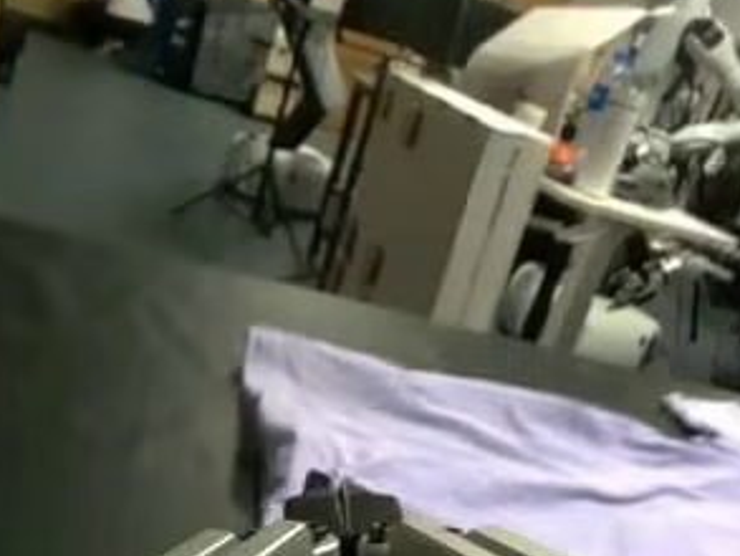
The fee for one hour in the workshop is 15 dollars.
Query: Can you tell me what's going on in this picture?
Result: A robot gripper is at a pale purple cloth on a dark surface, with a cluttered workspace of boxes, stands and equipment behind it.
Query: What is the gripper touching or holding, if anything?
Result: Seemingly the pale purple cloth
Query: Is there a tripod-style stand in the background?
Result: Yes, there is
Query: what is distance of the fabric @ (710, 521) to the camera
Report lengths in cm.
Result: 47 centimetres
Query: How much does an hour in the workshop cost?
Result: An hour in the workshop costs 15 dollars.
